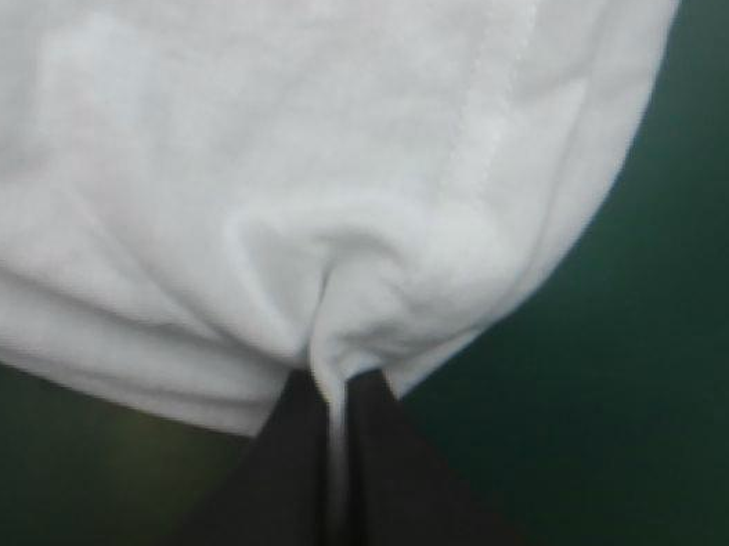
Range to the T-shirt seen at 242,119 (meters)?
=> approximately 0.107 meters
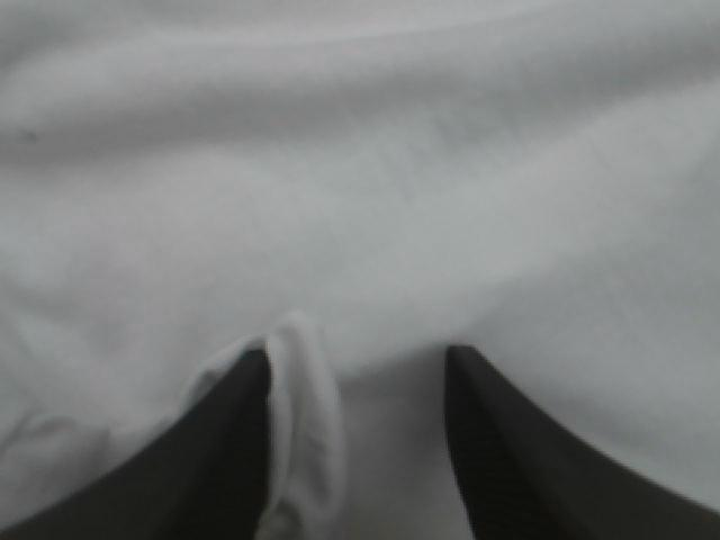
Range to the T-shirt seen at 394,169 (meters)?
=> approximately 0.134 meters
